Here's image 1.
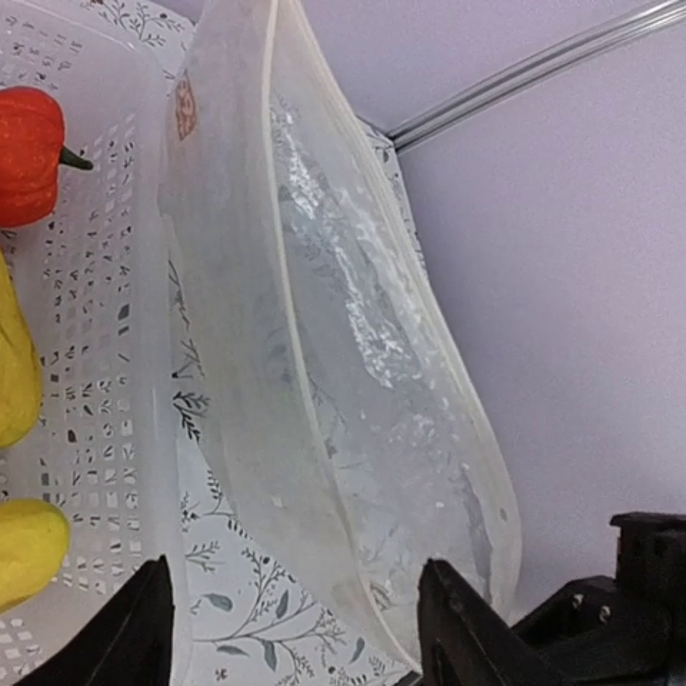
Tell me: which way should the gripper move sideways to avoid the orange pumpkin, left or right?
right
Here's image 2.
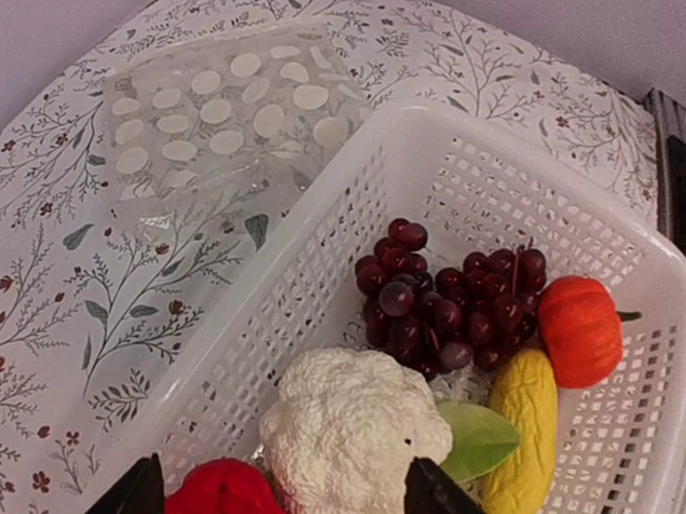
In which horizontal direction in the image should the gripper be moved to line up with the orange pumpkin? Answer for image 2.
right
